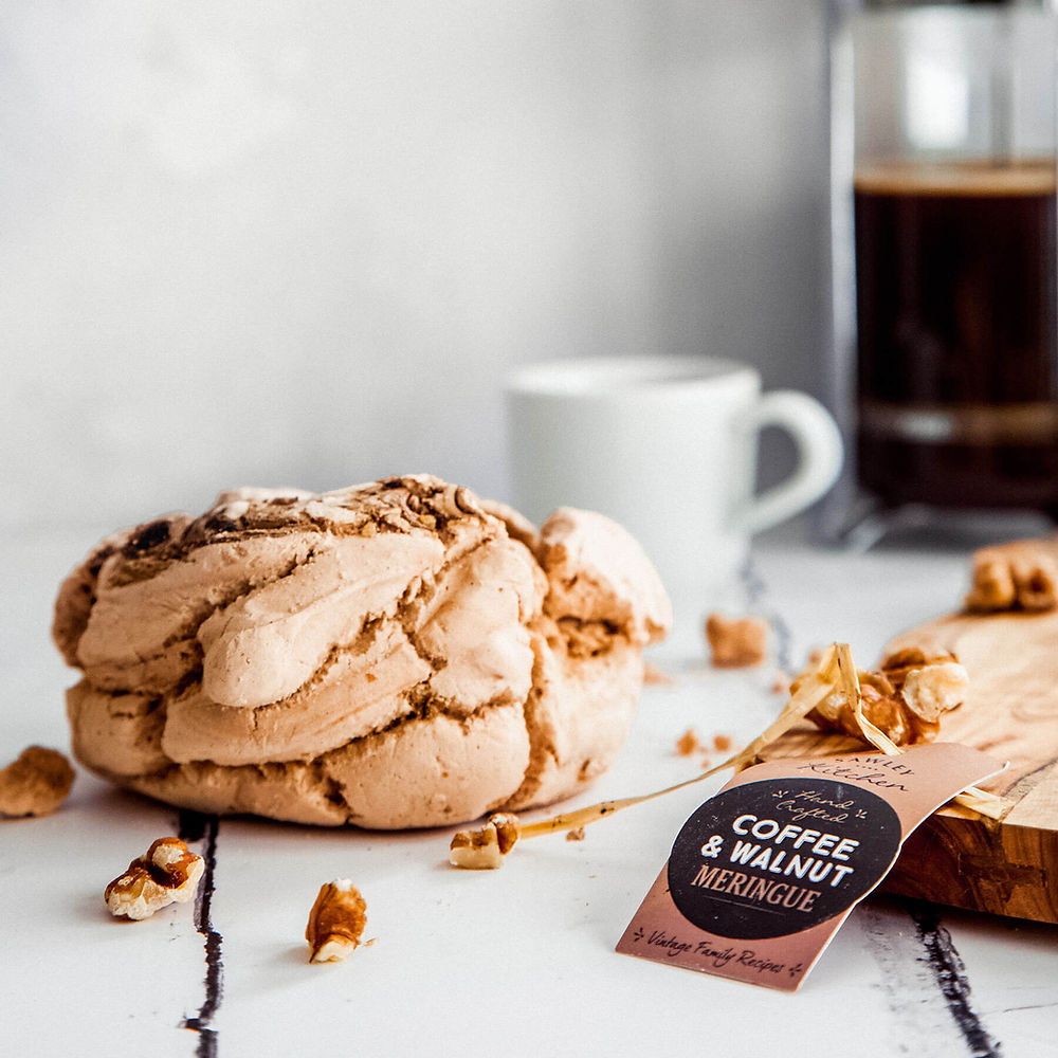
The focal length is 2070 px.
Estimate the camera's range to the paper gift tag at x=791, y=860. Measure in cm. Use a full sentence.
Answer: Measured from the camera, the paper gift tag at x=791, y=860 is 38.4 centimeters away.
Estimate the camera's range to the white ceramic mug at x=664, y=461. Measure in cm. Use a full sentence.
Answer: Measured from the camera, the white ceramic mug at x=664, y=461 is 58.6 centimeters away.
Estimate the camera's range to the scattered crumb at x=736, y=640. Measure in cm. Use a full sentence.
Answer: Measured from the camera, the scattered crumb at x=736, y=640 is 54.4 centimeters away.
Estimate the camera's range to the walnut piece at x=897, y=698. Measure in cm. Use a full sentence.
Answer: Measured from the camera, the walnut piece at x=897, y=698 is 43.2 centimeters away.
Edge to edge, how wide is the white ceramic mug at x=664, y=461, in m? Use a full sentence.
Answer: The white ceramic mug at x=664, y=461 measures 0.091 meters across.
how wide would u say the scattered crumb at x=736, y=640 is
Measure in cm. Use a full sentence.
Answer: For the scattered crumb at x=736, y=640, the width is 1.6 centimeters.
